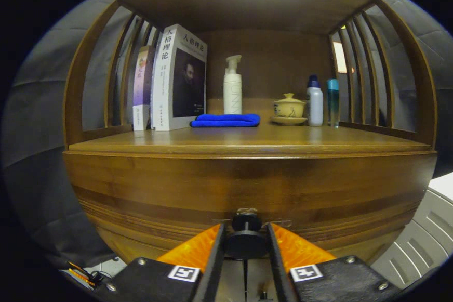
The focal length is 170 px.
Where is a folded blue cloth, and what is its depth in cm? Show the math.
Pixel: (225, 120)
Edge pixels: (191, 121), (259, 120)
Apparent span = √((259 − 191)² + (121 − 120)²) = 68 px
Real span ≈ 14.1 cm
Distance = focal length × real span ÷ apparent span = 170 × 14.1 ÷ 68 = 35.2 cm
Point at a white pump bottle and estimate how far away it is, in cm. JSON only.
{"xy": [232, 87], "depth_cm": 35.9}
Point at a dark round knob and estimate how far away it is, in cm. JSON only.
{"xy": [247, 238], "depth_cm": 11.3}
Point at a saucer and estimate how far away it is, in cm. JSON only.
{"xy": [289, 121], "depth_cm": 35.6}
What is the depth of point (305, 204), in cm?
14.9
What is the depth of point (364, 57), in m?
0.253
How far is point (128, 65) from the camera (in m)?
0.253
